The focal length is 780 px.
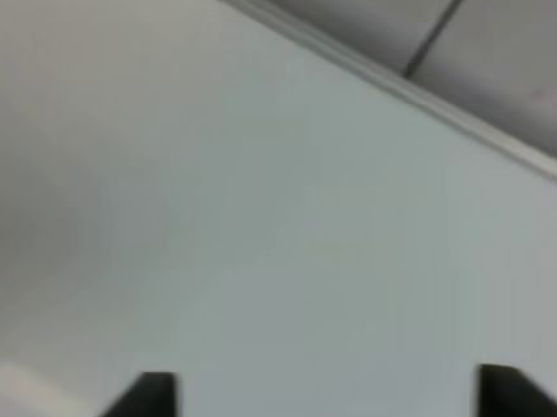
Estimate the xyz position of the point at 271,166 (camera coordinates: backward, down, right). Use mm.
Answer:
(-452, -24, -4)

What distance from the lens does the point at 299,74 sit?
48.6 centimetres

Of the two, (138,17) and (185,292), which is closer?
(185,292)

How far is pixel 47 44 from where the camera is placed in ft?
1.50

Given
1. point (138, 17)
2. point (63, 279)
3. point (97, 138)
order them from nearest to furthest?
point (63, 279) < point (97, 138) < point (138, 17)

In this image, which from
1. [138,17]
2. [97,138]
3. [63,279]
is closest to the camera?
[63,279]

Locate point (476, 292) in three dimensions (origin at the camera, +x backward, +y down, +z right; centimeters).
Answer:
(-44.1, 4.8, 11.2)

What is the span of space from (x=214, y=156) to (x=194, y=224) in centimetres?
4.5

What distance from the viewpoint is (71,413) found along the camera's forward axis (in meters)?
0.37

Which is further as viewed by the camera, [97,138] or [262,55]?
[262,55]

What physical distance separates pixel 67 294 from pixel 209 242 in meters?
0.08

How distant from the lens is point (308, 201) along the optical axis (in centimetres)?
44.6

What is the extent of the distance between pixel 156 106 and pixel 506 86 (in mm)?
219

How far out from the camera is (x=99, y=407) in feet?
1.22

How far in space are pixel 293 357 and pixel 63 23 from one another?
234 millimetres

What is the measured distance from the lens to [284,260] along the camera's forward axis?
426mm

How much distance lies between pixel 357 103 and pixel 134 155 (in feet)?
0.46

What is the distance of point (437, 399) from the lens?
40.7 centimetres

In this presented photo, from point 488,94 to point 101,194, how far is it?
25.6 centimetres

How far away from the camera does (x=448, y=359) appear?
41.9 cm

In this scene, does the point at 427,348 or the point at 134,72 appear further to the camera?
the point at 134,72

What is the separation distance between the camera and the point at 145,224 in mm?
419

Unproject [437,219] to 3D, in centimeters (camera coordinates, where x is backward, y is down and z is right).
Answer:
(-45.8, 0.6, 9.3)
